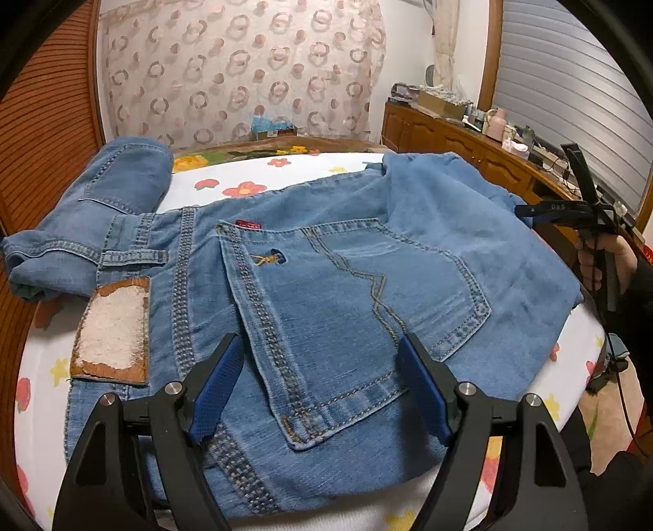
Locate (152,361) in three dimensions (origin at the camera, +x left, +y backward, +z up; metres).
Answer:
(0.079, -0.096, -0.041)

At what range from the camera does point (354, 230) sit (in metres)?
0.186

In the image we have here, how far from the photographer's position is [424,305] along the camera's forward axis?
0.417 feet

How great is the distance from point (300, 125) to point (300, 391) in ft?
6.364

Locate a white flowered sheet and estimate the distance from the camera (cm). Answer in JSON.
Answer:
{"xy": [253, 176], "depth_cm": 29.2}

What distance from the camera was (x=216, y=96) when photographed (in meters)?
1.314

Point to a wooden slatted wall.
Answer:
[37,123]

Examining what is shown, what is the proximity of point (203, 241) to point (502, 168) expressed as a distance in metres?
1.376

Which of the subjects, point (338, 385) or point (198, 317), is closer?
point (338, 385)

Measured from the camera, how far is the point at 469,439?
0.047 metres

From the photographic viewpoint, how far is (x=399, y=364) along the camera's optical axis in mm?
102

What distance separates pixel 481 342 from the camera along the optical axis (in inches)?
4.27

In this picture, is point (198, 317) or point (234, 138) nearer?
point (198, 317)

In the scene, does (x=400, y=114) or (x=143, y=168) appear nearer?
(x=143, y=168)

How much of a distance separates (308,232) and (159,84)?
1.884m

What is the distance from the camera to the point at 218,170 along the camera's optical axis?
0.304m

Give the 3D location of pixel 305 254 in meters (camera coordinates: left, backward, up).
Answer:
(0.009, -0.158, 0.012)

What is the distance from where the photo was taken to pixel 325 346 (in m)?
0.108

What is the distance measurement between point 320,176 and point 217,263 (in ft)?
0.669
